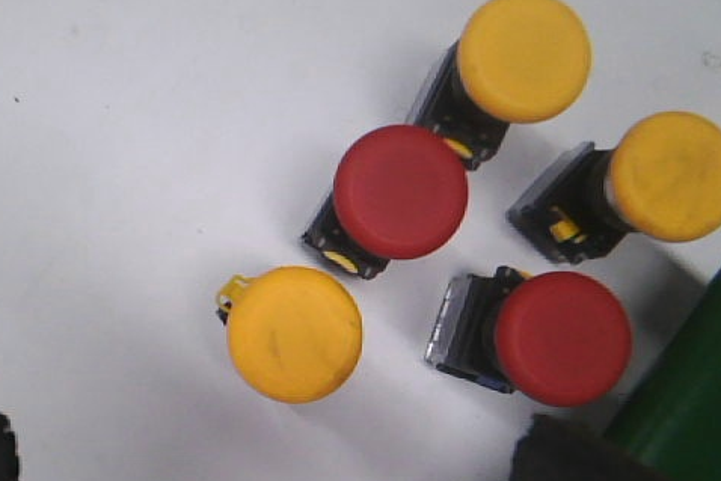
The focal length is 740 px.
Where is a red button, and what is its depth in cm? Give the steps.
Pixel: (400, 180)
Edges: (400, 125), (400, 258)
Apparent size = 258 − 125 = 133 px
Real size ≈ 3.7 cm
Depth = focal length × real size / apparent size = 740 × 3.7 / 133 = 20.6 cm
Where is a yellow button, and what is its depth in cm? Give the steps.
Pixel: (525, 44)
Edges: (457, 57), (590, 57)
Apparent size = 590 − 457 = 133 px
Real size ≈ 3.8 cm
Depth = focal length × real size / apparent size = 740 × 3.8 / 133 = 21.1 cm
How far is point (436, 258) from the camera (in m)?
0.281
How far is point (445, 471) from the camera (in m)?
0.279
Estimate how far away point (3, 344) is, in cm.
26.9
